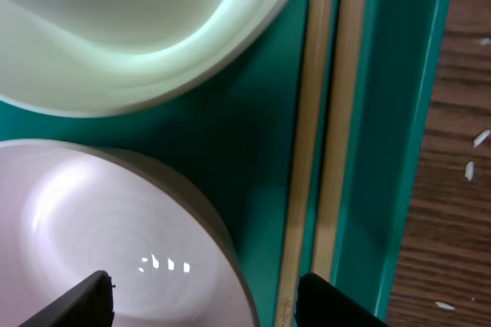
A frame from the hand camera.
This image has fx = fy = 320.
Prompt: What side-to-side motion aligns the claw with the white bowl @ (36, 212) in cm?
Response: 7.0cm to the left

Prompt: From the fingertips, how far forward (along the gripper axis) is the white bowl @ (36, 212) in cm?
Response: 4.0cm

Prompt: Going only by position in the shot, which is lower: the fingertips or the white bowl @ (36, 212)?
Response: the fingertips

